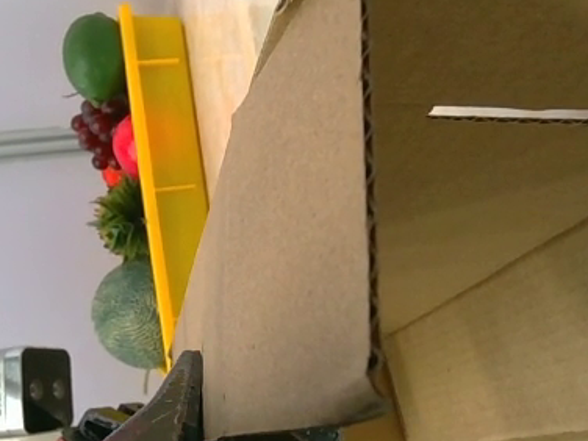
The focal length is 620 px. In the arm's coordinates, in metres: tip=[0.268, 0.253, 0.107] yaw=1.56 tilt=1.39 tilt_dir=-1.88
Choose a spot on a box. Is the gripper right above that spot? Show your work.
Box: at (487, 290)
Where the gripper would land: (551, 320)
Gap right in the picture: about -0.027 m
Gap up in the picture: about -0.008 m (measured in the arm's xy plane; from this camera angle, the point appears above the landing spot)
Picture right, in the arm's axes = (cos(yaw), sin(yaw)) = (cos(1.56), sin(1.56)) = (0.011, 1.000)
Picture up, in the arm's axes = (-sin(yaw), cos(yaw)) = (-1.000, 0.011)
Move = gap right * picture right + gap up * picture up = -0.027 * (0.011, 1.000) + (-0.008) * (-1.000, 0.011) = (0.008, -0.027) m
New position = tip + move = (0.268, 0.253) + (0.008, -0.027) = (0.276, 0.226) m
Distance to move = sqrt(0.008^2 + (-0.027)^2) = 0.028 m
Lined up (within 0.02 m)? 0.028 >= 0.02, so no
